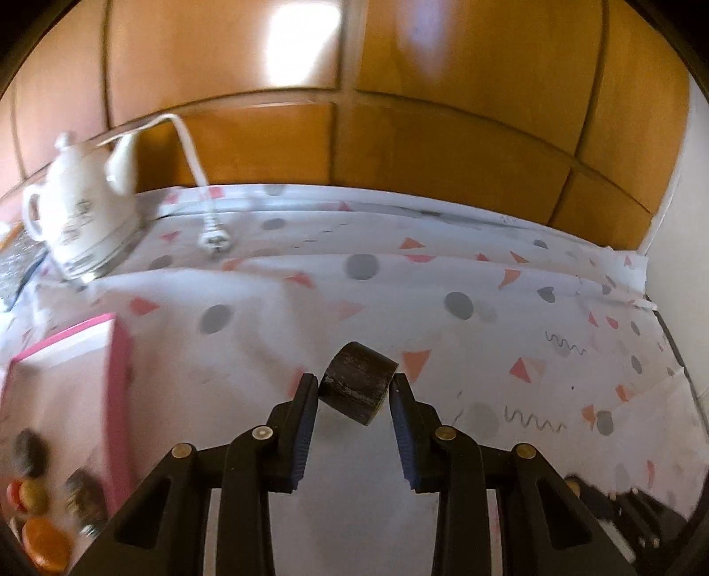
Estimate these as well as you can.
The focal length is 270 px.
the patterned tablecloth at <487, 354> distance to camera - 20.9cm
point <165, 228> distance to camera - 29.7cm
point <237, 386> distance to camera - 16.4cm
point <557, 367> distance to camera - 20.3cm
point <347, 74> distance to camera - 24.3cm
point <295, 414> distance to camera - 8.0cm
